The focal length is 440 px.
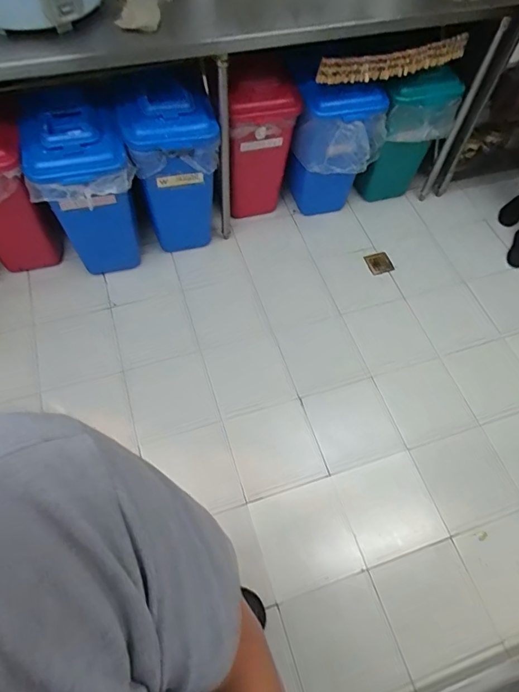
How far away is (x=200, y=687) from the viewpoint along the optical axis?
0.271 m

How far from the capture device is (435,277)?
1.921 metres

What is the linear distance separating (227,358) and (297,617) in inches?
36.22

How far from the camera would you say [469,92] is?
5.492 feet

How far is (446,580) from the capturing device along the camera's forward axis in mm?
1345

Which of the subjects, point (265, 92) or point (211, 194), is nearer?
point (265, 92)

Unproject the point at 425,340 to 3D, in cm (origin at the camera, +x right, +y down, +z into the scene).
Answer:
(65.1, -2.1, 171.5)

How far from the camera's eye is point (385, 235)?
2.002 metres

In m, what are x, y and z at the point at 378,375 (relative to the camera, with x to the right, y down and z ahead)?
(0.452, 0.113, 1.660)

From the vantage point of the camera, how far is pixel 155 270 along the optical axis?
1872 millimetres

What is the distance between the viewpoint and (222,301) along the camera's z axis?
1.861m

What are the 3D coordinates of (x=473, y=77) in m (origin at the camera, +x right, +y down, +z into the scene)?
(0.791, -0.994, 1.617)

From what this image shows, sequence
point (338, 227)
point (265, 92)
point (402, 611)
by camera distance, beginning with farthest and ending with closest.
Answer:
point (338, 227) > point (265, 92) > point (402, 611)

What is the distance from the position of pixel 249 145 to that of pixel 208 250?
466 millimetres

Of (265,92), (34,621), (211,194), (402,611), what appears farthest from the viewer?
(211,194)

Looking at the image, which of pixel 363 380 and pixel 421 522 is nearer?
pixel 421 522

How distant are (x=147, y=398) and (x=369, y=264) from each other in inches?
43.42

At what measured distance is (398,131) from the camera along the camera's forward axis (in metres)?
1.707

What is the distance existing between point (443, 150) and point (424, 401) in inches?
43.59

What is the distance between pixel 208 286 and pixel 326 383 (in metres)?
0.657

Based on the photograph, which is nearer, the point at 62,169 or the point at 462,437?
the point at 62,169

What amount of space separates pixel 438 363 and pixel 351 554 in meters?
0.770

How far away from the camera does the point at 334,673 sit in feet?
4.063
